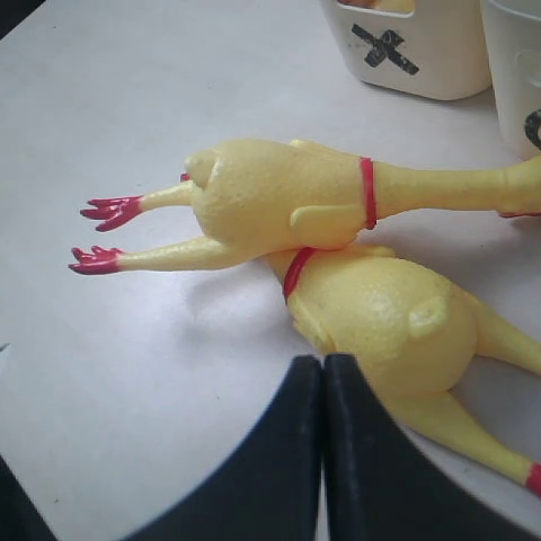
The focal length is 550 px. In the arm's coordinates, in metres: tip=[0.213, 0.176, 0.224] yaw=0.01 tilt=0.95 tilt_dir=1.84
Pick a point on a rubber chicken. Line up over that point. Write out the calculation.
Rubber chicken: pixel (371, 304)
Spot straight below the gripper: (453, 515)
Gap right in the image ~ -0.026 m
Gap up in the image ~ 0.101 m
Image right, in the arm's axes = (cos(yaw), sin(yaw)) = (cos(0.01), sin(0.01)) = (1.000, 0.010)
Image up, in the arm's axes = (-sin(yaw), cos(yaw)) = (-0.010, 1.000)
Move = gap right * image right + gap up * image up = -0.026 * (1.000, 0.010) + 0.101 * (-0.010, 1.000) = (-0.027, 0.101) m
Goal = tip + move = (0.213, 0.176) + (-0.027, 0.101) = (0.186, 0.277) m
Distance to move = sqrt((-0.027)**2 + 0.101**2) = 0.105 m
Lined up before moving (within 0.02 m)? 0.105 >= 0.02, so no
